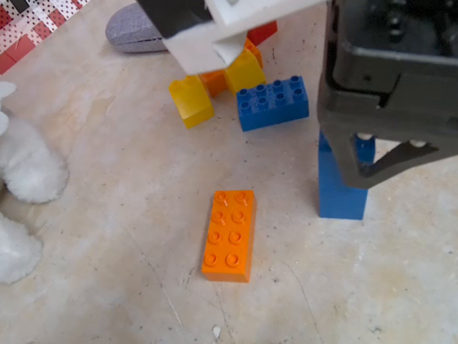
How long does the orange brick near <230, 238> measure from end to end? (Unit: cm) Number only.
6.5

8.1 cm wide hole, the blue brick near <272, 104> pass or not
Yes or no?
Yes.

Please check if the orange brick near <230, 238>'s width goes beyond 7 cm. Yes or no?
No.

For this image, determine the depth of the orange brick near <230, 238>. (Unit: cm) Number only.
23.9

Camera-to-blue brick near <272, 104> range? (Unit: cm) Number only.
29.6

